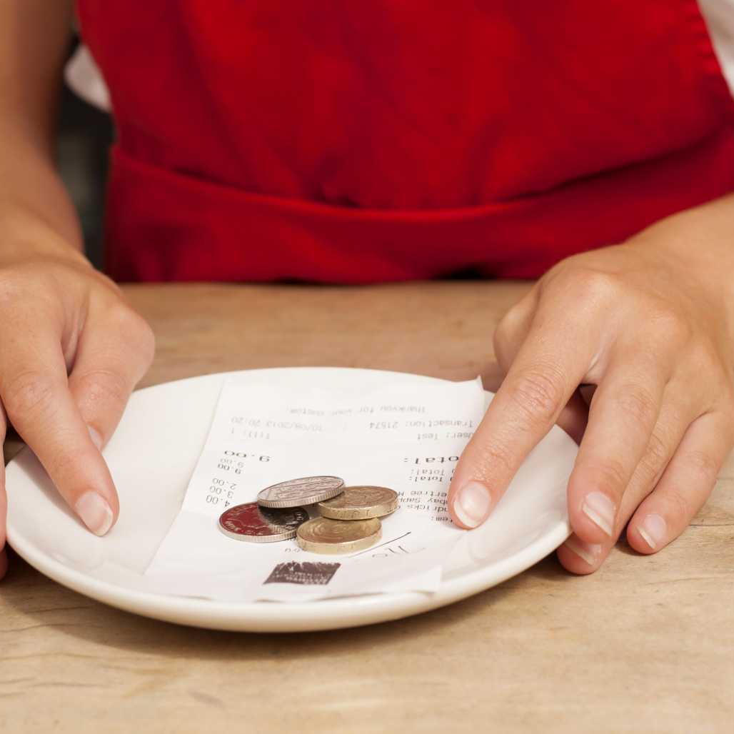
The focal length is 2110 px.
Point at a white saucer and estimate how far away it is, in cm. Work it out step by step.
Pixel: (163, 483)
Edges: (10, 509), (567, 527)
Apparent size = √((567 − 10)² + (527 − 509)²) = 557 px
Actual size ≈ 16.1 cm
Depth = focal length × actual size / apparent size = 2110 × 16.1 / 557 = 61.0 cm
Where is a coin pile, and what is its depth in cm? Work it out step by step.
Pixel: (298, 523)
Edges: (219, 518), (396, 508)
Apparent size = √((396 − 219)² + (518 − 508)²) = 177 px
Actual size ≈ 5.1 cm
Depth = focal length × actual size / apparent size = 2110 × 5.1 / 177 = 60.8 cm
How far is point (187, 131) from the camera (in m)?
0.90
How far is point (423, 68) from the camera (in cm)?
86.2
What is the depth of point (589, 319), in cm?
65.2
